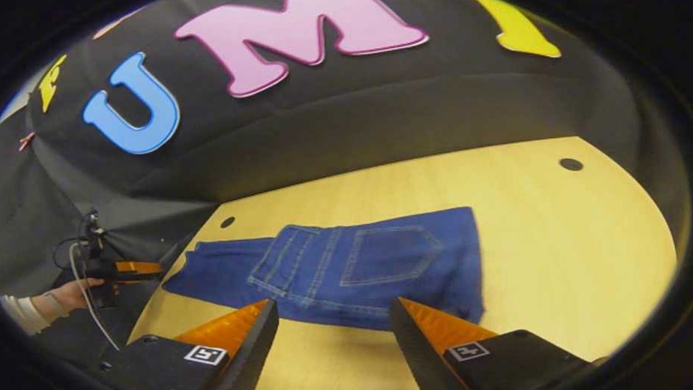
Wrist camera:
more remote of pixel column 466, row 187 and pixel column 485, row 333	Pixel column 466, row 187.
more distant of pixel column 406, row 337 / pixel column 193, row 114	Pixel column 193, row 114.
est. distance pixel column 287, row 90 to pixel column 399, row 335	44.3 centimeters.
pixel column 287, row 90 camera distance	39.6 centimeters.
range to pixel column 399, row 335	11.4 centimeters.
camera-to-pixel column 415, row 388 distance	15.0 centimeters.
